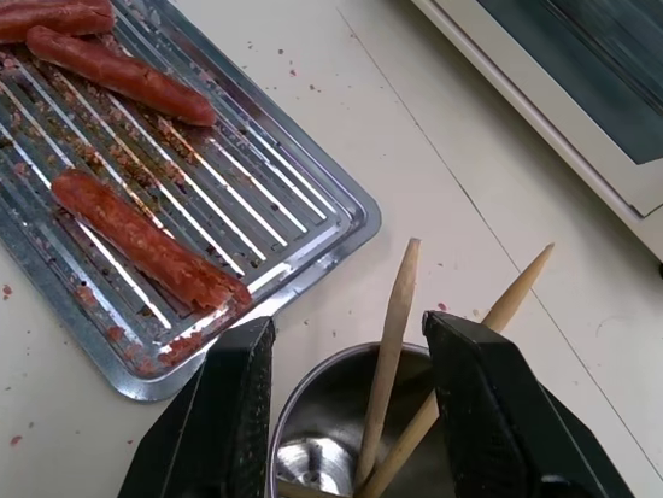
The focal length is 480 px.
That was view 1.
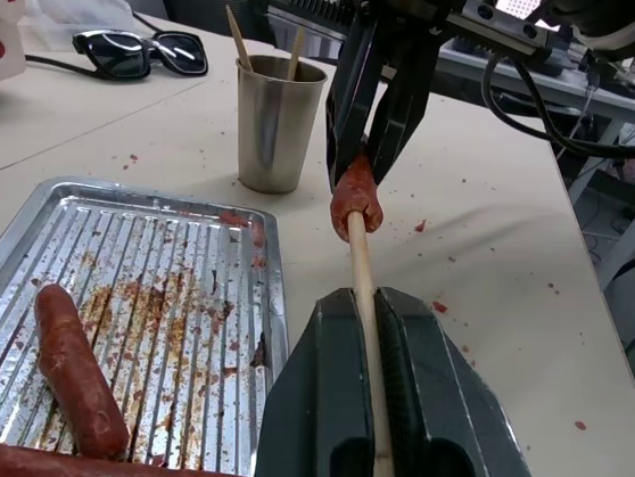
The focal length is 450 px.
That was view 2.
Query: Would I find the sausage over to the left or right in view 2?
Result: left
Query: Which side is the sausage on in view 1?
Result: left
